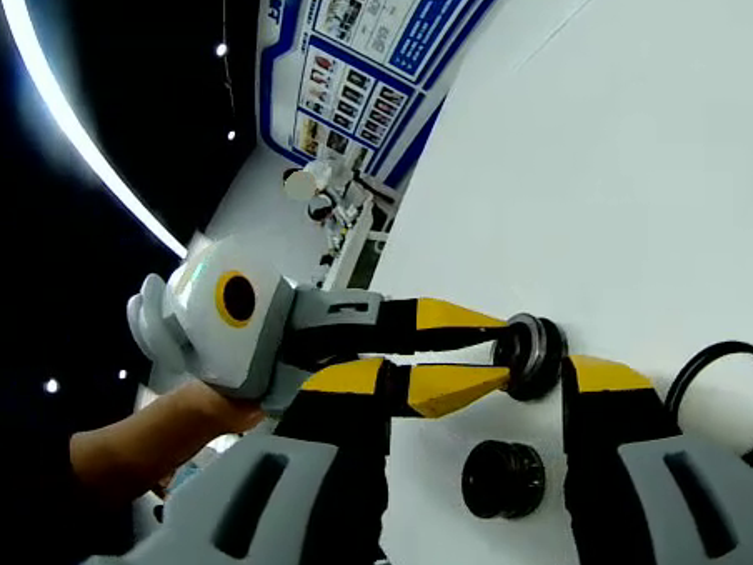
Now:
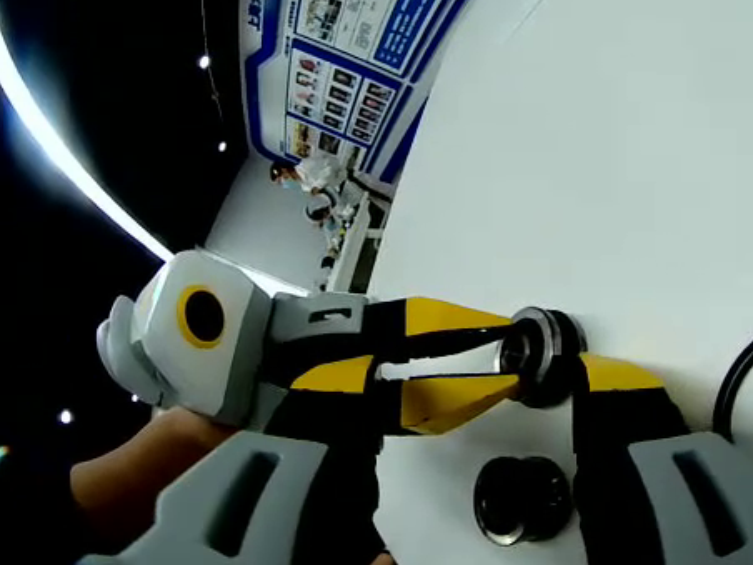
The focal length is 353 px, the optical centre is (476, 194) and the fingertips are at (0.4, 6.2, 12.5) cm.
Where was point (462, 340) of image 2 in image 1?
[463, 337]
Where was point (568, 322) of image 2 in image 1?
[554, 328]
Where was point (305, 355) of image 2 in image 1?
[323, 342]
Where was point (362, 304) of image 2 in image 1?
[378, 300]
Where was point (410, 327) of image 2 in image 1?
[420, 322]
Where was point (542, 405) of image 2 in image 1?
[526, 398]
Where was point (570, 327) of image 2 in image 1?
[555, 332]
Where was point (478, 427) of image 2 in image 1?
[470, 413]
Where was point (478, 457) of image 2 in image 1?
[469, 440]
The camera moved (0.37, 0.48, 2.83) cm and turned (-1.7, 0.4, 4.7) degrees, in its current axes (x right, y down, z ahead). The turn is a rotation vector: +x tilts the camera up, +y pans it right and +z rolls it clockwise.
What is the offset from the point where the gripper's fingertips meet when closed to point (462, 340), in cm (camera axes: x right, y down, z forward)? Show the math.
Match in image 1: (463, 337)
Lens distortion: small
Without the rotation = (463, 337) rotated by (1.7, -0.4, -4.7) degrees = (472, 326)
Shift in y = 326 - 340 = -14 px
Pixels from centre = 326 - 194 = 132 px
Depth = (focal length * move down - pixels from centre * move ahead) / shift = (353 * 0.48 - 132 * 2.83) / (-14) = (169.44 - 373.56) / (-14) = -204.12 / (-14) = 14.6 cm
Right of the camera ≈ -0.6 cm
Down from the camera ≈ 6.4 cm
Offset = (right, down, depth) - fingertips = (-0.6, 6.4, 14.6) - (0.4, 6.2, 12.5) = (-1.0, 0.2, 2.1) cm
Would the fingertips close on that exact spot? no
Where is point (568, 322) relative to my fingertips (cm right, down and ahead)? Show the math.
Match in image 1: (554, 328)
Lens distortion: too large to triangulate
Depth by eye ≈ 13.3 cm
Right of the camera ≈ 3.7 cm
Down from the camera ≈ 5.2 cm
Offset = (right, down, depth) - fingertips = (3.7, 5.2, 13.3) - (0.4, 6.2, 12.5) = (3.3, -1.0, 0.8) cm
Would the fingertips close on that exact spot? maybe
